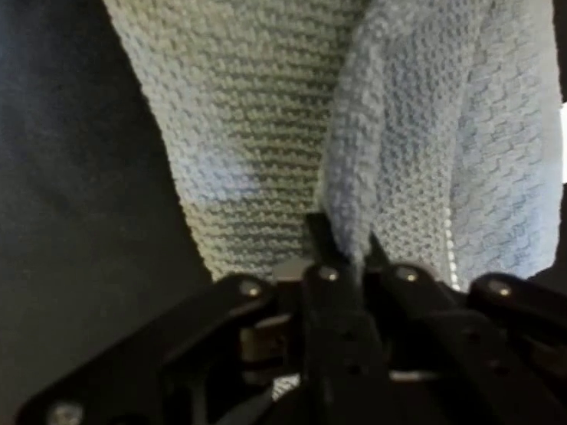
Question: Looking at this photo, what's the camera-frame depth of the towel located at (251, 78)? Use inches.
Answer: 6.2 in

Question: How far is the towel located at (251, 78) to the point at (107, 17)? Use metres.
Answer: 0.050 m

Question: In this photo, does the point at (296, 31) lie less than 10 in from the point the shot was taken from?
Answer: Yes

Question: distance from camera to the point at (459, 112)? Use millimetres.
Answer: 200 mm

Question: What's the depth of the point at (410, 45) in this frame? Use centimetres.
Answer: 17.7 cm

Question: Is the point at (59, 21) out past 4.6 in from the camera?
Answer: Yes

